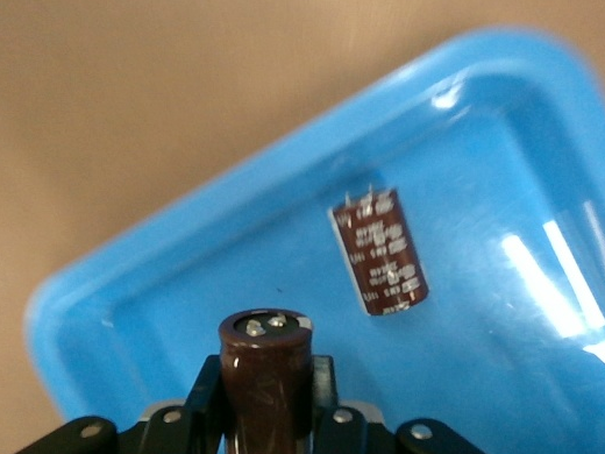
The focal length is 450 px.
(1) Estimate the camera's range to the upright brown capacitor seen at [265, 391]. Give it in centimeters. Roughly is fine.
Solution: 13
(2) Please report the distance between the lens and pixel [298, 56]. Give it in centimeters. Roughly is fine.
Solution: 20
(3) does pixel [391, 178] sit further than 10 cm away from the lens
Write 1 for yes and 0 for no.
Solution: 1
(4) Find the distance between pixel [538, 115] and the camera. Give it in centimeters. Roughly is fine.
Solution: 17
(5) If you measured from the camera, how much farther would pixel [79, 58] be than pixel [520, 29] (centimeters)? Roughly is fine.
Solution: 4
